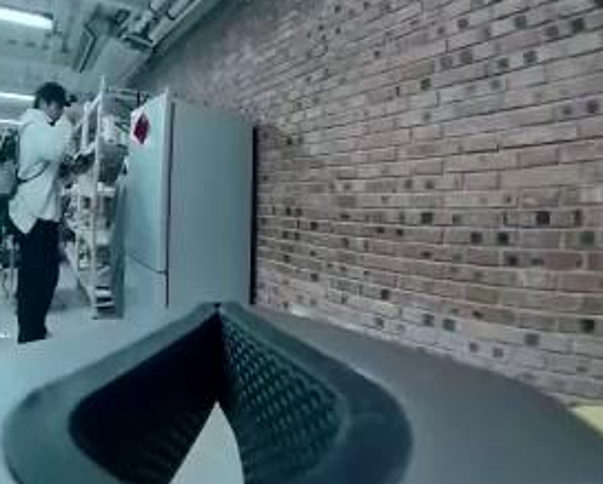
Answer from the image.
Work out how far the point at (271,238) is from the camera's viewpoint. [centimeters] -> approx. 182.3 centimeters
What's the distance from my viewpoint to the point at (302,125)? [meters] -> approx. 1.590 meters
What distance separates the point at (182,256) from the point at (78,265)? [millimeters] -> approx. 2249 millimeters
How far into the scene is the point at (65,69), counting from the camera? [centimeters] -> approx. 332.0 centimeters
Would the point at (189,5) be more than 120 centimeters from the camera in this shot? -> yep
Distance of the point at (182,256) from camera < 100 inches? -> yep
